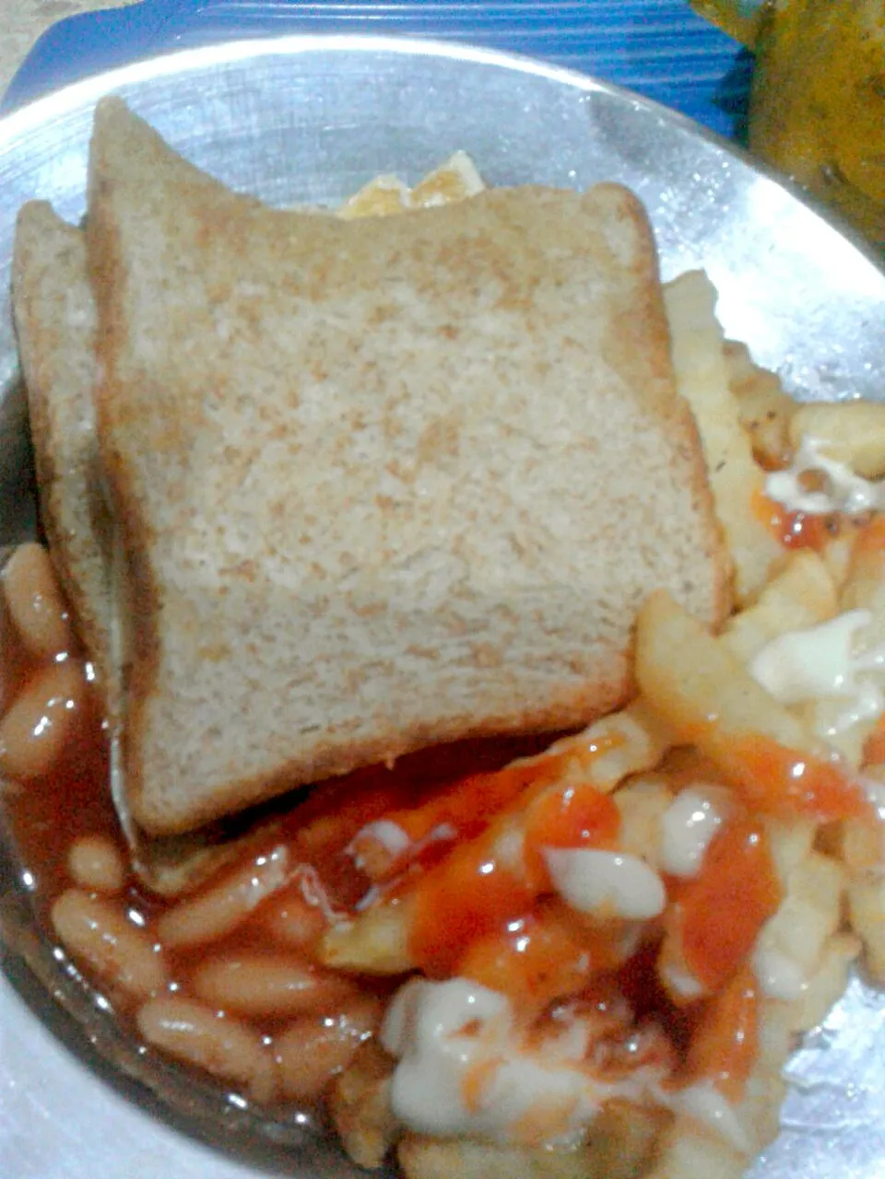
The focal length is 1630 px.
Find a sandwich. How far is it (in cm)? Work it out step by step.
Position in the image: (373, 471)
Opposite edges: (78, 606), (662, 317)
Apparent span = √((662 - 78)² + (606 - 317)²) = 652 px
Physical span ≈ 11.3 cm
Depth = focal length · physical span / apparent span = 1630 · 11.3 / 652 = 28.2 cm
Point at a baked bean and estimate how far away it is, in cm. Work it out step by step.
Position in the image: (270, 986)
Opposite edges: (192, 980), (353, 993)
Apparent span = √((353 - 192)² + (993 - 980)²) = 162 px
Physical span ≈ 2.8 cm
Depth = focal length · physical span / apparent span = 1630 · 2.8 / 162 = 28.2 cm
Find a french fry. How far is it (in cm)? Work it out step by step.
Position in the image: (721, 429)
Opposite edges: (681, 276), (759, 589)
Apparent span = √((759 - 681)² + (589 - 276)²) = 323 px
Physical span ≈ 6.0 cm
Depth = focal length · physical span / apparent span = 1630 · 6.0 / 323 = 30.3 cm
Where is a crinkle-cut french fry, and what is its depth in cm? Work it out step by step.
Position in the image: (494, 841)
Opposite edges: (339, 968), (641, 723)
Apparent span = √((641 - 339)² + (968 - 723)²) = 389 px
Physical span ≈ 6.3 cm
Depth = focal length · physical span / apparent span = 1630 · 6.3 / 389 = 26.4 cm
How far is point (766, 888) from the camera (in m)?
0.261
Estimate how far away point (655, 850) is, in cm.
26.1
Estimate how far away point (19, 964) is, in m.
0.273
